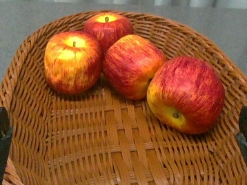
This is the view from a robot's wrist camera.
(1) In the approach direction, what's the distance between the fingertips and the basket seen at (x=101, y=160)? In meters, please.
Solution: 0.088 m.
